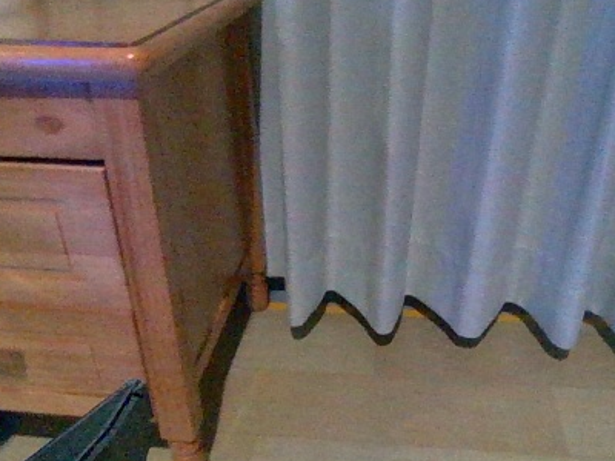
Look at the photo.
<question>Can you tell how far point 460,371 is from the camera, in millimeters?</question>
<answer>about 898 mm</answer>
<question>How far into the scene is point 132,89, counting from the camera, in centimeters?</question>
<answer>about 46.1 cm</answer>
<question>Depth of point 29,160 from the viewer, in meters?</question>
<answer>about 0.519 m</answer>
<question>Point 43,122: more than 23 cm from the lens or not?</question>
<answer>yes</answer>
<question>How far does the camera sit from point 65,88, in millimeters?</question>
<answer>about 471 mm</answer>
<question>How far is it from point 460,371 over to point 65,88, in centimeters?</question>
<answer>about 67.1 cm</answer>
